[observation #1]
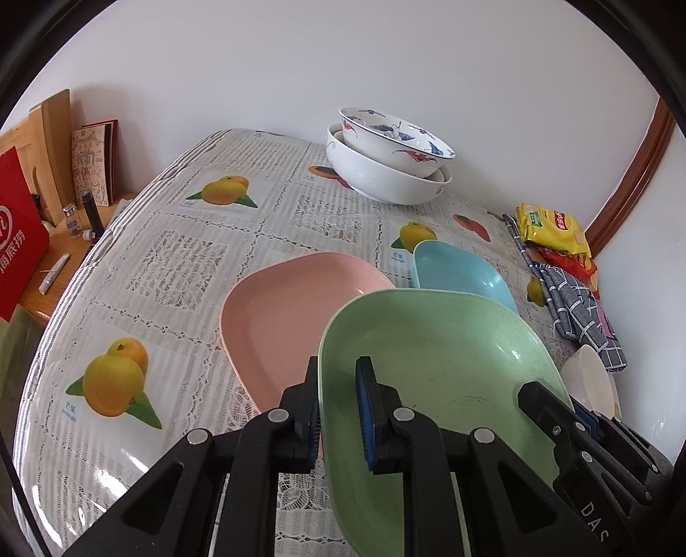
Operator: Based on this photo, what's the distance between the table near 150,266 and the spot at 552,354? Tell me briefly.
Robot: I get 49.5 cm.
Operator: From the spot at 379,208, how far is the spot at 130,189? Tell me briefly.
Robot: Approximately 61.9 cm.
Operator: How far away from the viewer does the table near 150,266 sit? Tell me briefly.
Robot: Approximately 19.2 cm.
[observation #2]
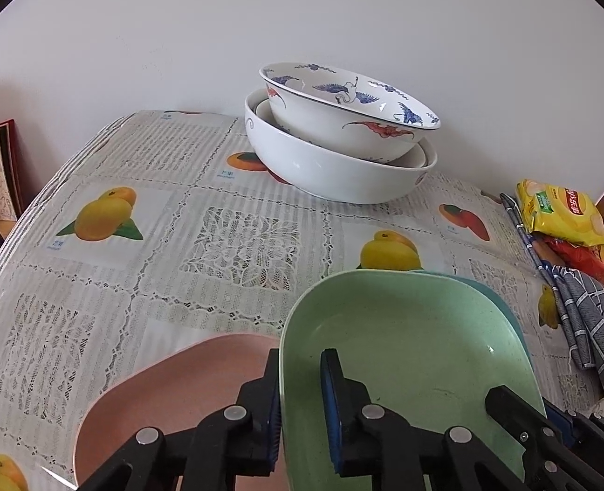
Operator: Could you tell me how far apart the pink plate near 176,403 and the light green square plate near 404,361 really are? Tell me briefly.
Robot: I get 12.0 cm.
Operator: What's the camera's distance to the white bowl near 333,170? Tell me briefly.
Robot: 21.3 cm or so.
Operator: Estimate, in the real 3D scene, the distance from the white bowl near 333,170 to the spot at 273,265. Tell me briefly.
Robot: I get 8.4 cm.
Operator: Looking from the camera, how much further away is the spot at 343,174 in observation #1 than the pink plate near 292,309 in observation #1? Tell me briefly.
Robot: Close to 11.6 cm.
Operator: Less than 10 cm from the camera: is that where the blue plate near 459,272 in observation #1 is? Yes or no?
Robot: No.
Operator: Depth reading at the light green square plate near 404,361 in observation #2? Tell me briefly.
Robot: About 13.2 cm from the camera.
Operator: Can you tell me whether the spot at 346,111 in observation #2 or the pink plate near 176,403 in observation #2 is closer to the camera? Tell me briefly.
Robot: The pink plate near 176,403 in observation #2, by the look of it.
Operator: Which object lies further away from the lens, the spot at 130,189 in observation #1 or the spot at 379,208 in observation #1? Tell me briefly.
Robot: The spot at 130,189 in observation #1 is further away.
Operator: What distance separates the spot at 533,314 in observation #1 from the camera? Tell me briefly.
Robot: It's about 31.6 cm away.
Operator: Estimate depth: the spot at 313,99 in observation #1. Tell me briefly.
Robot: The depth is 37.1 cm.
